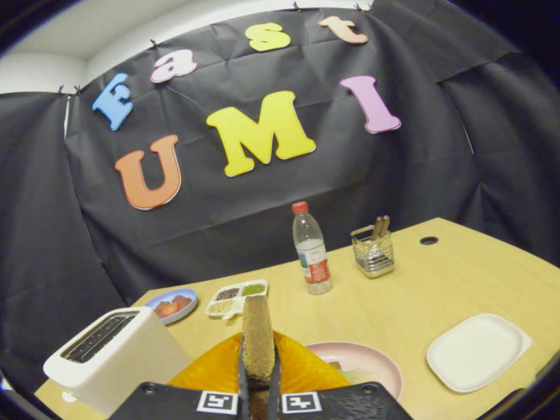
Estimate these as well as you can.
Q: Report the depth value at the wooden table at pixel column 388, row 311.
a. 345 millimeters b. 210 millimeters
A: a. 345 millimeters
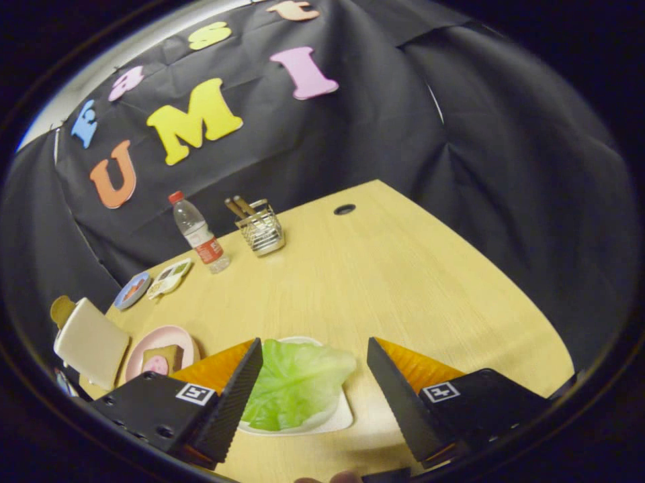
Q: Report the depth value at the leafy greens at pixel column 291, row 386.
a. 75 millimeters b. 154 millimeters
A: b. 154 millimeters
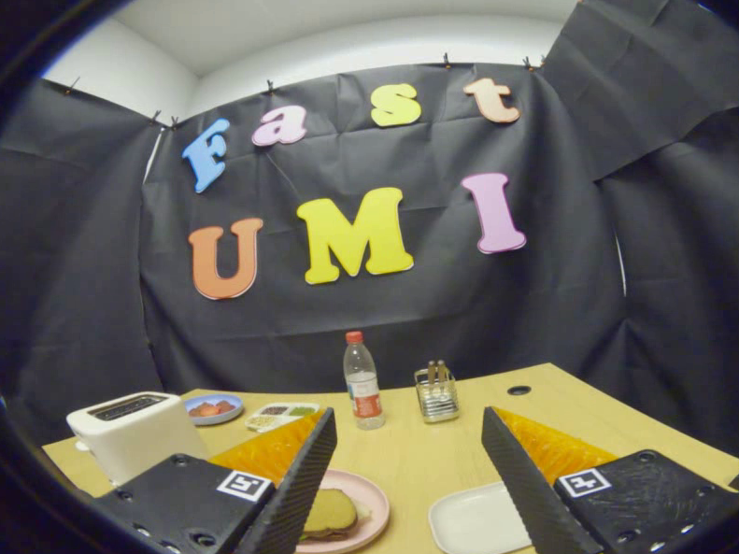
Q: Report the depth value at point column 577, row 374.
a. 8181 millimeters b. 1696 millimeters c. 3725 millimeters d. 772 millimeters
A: d. 772 millimeters
